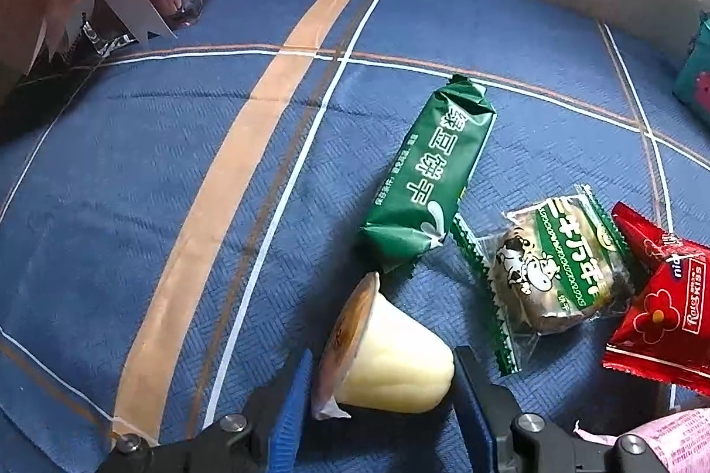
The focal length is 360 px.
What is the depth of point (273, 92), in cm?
18.0
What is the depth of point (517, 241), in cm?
12.6
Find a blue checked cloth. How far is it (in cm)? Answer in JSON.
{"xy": [86, 212], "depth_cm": 15.3}
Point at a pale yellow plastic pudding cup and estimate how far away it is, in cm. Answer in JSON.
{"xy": [388, 364], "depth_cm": 9.7}
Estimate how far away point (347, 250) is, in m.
0.145
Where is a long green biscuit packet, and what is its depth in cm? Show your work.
Pixel: (426, 171)
Opposite edges: (395, 159), (463, 194)
Size in pixels = sqrt((463 - 395)**2 + (194 - 159)**2) = 76 px
Actual size ~ 2.5 cm
Depth = focal length * actual size / size in pixels = 360 * 2.5 / 76 = 11.8 cm
